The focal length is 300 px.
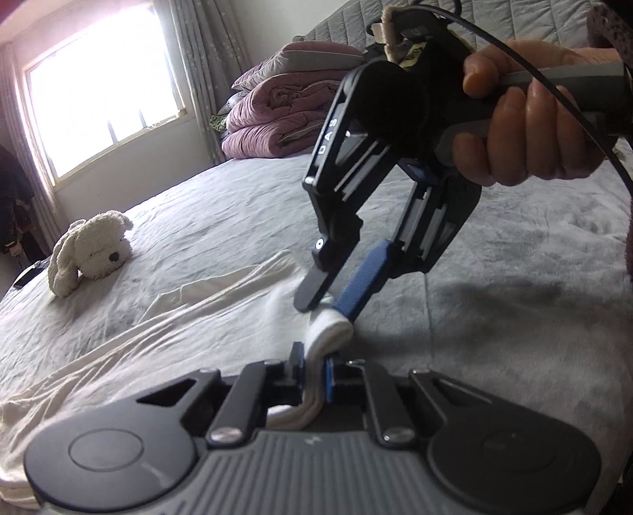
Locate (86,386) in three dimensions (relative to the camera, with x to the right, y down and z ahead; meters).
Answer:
(-0.187, 0.089, 0.180)

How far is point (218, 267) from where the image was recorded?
319mm

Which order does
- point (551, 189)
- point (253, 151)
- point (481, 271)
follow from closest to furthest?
point (481, 271) → point (551, 189) → point (253, 151)

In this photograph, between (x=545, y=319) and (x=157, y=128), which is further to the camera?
(x=157, y=128)

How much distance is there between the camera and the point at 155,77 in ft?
6.40

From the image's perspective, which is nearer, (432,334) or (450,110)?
(450,110)

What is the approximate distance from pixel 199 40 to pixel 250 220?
2.47m

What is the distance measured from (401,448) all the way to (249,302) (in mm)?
188

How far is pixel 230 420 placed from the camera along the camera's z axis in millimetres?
65

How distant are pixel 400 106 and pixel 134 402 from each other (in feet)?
0.55

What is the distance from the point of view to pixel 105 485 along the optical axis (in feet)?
0.12

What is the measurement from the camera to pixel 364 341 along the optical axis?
173 millimetres

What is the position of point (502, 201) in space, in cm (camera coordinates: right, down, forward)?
(20.8, -8.4, 26.6)

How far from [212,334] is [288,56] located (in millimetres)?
1035

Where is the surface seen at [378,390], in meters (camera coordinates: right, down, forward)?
(0.020, 0.033, 0.081)

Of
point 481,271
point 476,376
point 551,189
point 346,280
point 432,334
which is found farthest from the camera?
point 551,189

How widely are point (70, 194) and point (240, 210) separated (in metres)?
2.43

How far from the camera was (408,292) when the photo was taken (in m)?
0.20

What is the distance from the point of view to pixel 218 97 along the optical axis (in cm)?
206.4

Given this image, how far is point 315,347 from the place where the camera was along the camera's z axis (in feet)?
0.42

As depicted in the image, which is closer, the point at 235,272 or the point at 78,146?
the point at 235,272

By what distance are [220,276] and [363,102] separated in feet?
0.68

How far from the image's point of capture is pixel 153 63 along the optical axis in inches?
73.58
